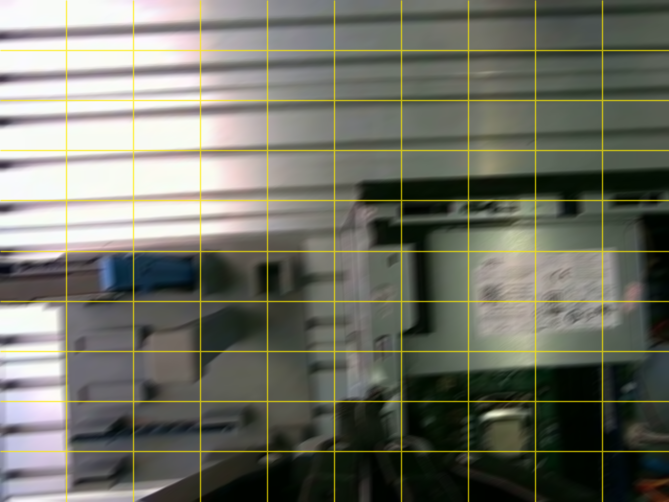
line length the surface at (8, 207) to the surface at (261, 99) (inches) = 9.9
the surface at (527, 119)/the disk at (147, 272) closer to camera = disk at (147, 272)
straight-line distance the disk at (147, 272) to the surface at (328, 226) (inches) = 6.8
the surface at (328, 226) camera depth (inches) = 14.9
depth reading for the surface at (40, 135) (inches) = 14.8
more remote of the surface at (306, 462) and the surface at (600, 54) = surface at (600, 54)
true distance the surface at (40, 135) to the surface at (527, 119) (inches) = 17.8
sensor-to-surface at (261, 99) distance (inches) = 14.9
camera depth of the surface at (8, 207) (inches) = 14.7
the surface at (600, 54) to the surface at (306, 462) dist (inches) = 17.8
